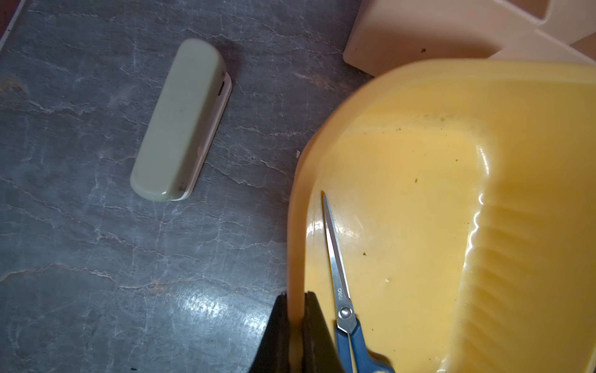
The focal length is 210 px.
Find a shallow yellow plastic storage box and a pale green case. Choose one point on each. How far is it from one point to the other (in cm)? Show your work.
Shallow yellow plastic storage box: at (450, 162), depth ≈ 14.5 cm
Pale green case: at (197, 86), depth ≈ 13.6 cm
Difference in the image plane ≈ 17.7 cm
Depth difference = 14.5 - 13.6 = 0.9 cm
Distance = sqrt(difference in the image plane^2 + depth difference^2) = sqrt(17.7^2 + 0.9^2) = 17.7 cm
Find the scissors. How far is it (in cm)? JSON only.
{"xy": [358, 346], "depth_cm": 15.8}
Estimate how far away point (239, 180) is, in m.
0.176
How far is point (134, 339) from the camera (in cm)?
16.2
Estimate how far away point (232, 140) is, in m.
0.177
